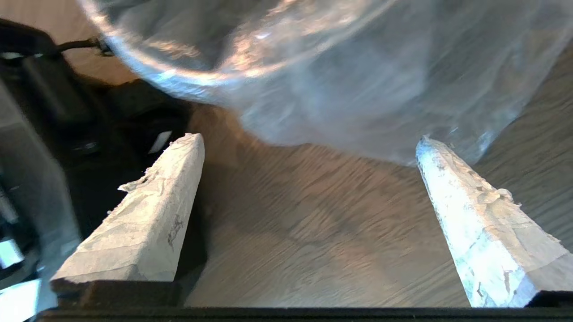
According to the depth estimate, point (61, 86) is 32 cm from the camera.
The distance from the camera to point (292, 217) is 45 cm.
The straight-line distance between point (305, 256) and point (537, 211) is 30 cm.
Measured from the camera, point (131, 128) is 40 cm away.
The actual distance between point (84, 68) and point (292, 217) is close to 57 cm.
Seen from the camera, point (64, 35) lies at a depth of 66 cm.
